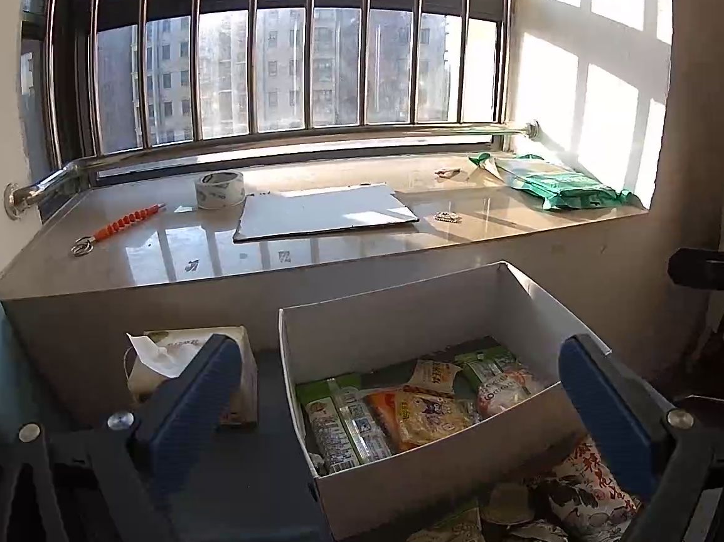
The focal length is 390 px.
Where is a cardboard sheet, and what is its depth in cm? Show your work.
Position in the image: (325, 217)
Edges: (240, 219), (403, 204)
Apparent size = sqrt((403 - 240)^2 + (219 - 204)^2) = 164 px
True size ≈ 27.4 cm
Distance = focal length * true size / apparent size = 390 * 27.4 / 164 = 65.2 cm
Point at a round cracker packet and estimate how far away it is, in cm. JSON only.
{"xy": [504, 386], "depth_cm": 38.7}
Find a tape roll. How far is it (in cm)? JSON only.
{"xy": [219, 189], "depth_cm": 63.7}
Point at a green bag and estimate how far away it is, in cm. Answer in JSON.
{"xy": [561, 186], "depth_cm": 70.9}
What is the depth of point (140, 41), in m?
0.609
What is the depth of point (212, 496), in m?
0.264
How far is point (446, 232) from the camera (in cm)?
57.3
